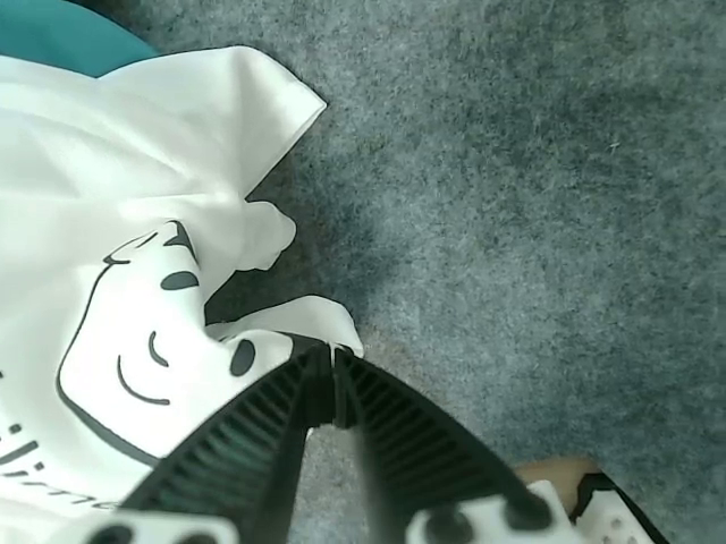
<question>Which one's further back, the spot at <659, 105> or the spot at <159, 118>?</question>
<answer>The spot at <659, 105>.</answer>
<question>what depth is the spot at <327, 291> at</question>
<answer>23.6cm.</answer>
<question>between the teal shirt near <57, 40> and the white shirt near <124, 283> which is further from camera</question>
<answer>The teal shirt.</answer>
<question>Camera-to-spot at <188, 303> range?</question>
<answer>14.3cm.</answer>
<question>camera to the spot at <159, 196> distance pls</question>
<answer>17.0cm.</answer>
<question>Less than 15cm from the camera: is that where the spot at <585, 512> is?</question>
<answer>No.</answer>
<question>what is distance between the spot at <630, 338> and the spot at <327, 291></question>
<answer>13.4cm.</answer>
